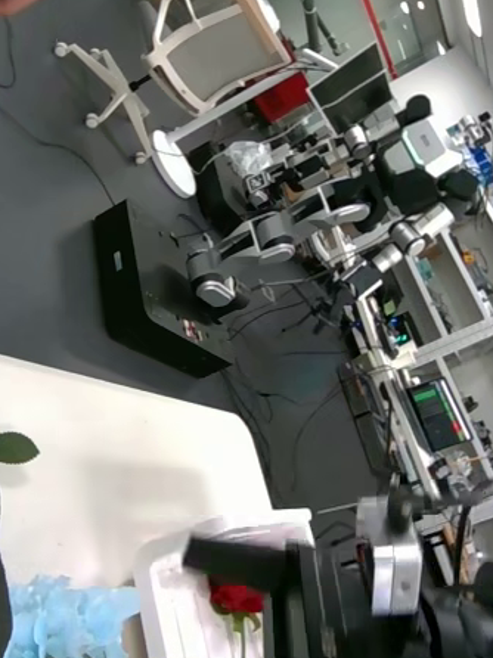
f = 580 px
Between the spot at (442,33) and the spot at (87,132), which is further from where the shot was taken?
The spot at (442,33)

How far away from the viewer does the spot at (143,613) sit?
0.58m

Compare the spot at (297,331) with the spot at (34,127): which one is closer to the camera?
The spot at (34,127)

